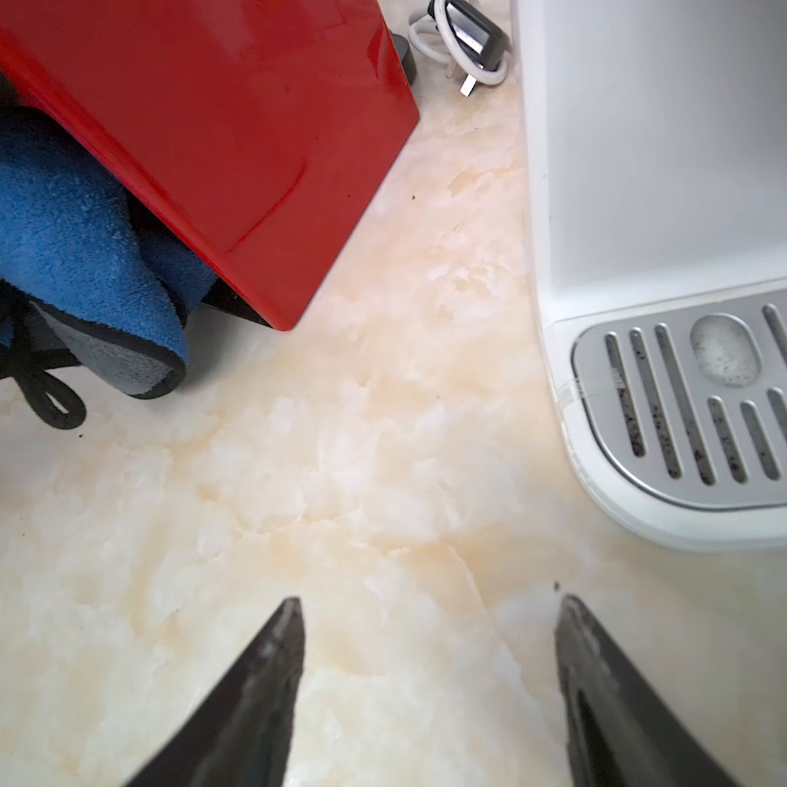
Operator: Along the approach axis, how far is the white machine located at x=729, y=126 ahead of the jaws? Round it. Reply in plain English.
Robot: The remaining forward travel before the fingers are even with the white machine located at x=729, y=126 is 9 centimeters.
Operator: lateral/vertical alignment correction for the white machine located at x=729, y=126
Round it. Reply in plain English.
Robot: Lining the jaws up with the white machine located at x=729, y=126 requires a translation of 9 centimeters right and 9 centimeters up.
Operator: Under 33 centimeters from my fingertips to the blue cloth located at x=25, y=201? Write 1 for yes and 0 for no.
Robot: 1
Operator: In this wrist-cam shot, is the red machine located at x=244, y=107 on the left or the right side of the fingers? Reply in plain English.
Robot: To bring the tool in line with the red machine located at x=244, y=107, nudge it left.
Operator: Along the gripper's pointing direction, how far is the fingertip plane from the red machine located at x=244, y=107? Round it. Reply in plain English.
Robot: The gripper's remaining advance to be level with the red machine located at x=244, y=107 is 16 centimeters.
